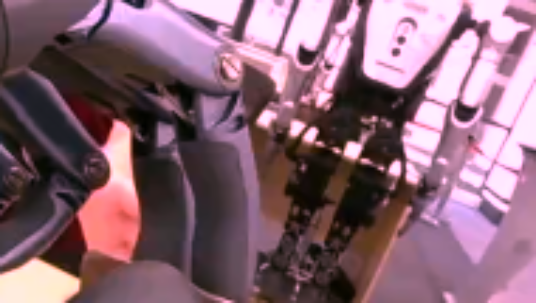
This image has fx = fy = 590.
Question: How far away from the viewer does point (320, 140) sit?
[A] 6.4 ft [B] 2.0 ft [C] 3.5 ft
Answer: A

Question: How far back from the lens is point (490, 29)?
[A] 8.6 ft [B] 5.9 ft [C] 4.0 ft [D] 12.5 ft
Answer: B

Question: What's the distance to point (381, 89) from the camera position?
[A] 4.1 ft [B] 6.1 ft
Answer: B

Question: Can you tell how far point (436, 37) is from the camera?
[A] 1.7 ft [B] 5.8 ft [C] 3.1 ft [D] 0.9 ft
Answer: B

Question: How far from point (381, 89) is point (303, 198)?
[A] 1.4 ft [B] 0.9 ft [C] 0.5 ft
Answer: A

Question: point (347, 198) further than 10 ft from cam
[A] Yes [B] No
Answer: B

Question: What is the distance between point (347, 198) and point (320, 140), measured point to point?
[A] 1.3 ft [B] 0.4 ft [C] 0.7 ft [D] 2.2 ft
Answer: C

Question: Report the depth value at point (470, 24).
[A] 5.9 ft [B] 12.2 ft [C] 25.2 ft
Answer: A

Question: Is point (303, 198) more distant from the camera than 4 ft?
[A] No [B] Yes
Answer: B

